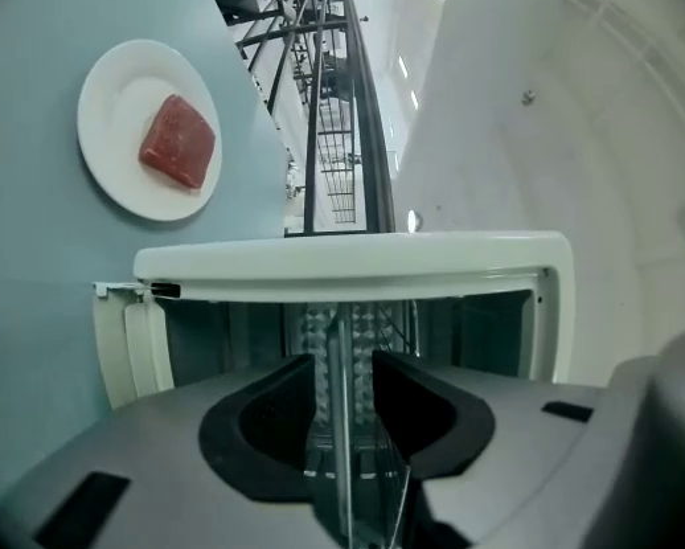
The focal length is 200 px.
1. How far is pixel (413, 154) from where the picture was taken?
3586 mm
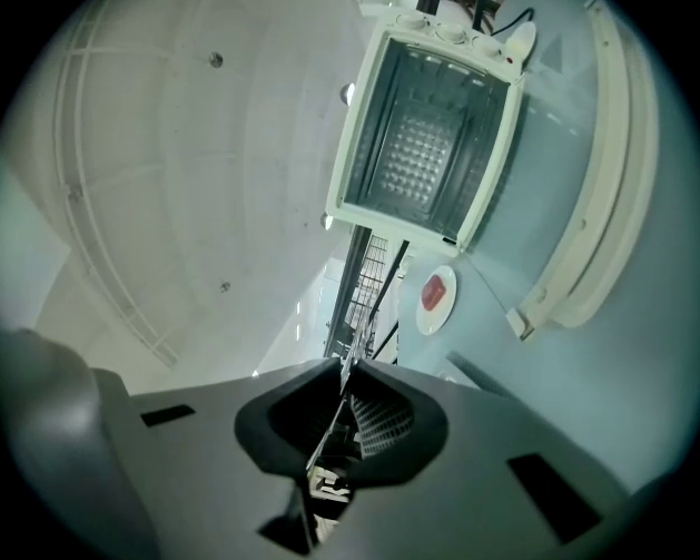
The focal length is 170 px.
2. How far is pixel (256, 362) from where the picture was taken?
2774 mm
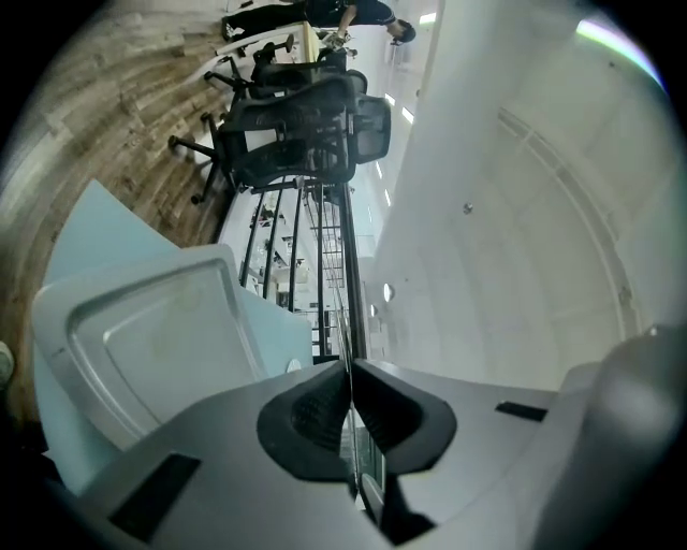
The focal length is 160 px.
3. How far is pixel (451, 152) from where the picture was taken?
2040 mm
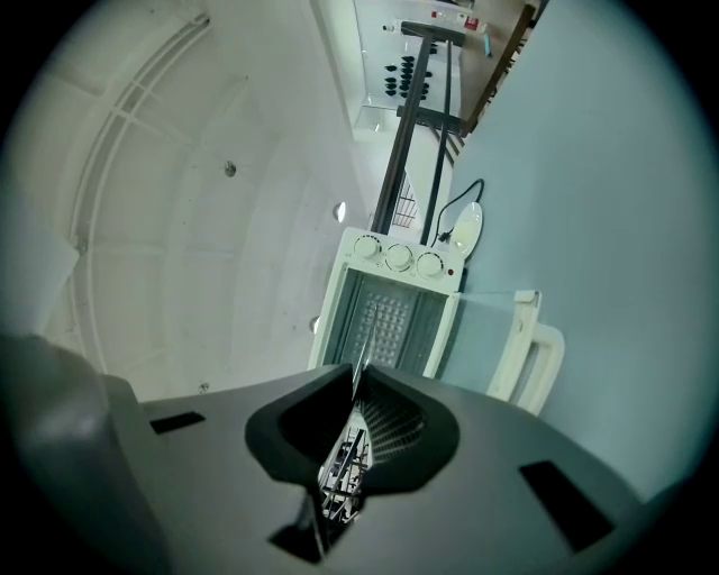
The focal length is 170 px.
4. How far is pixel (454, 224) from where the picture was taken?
443 mm
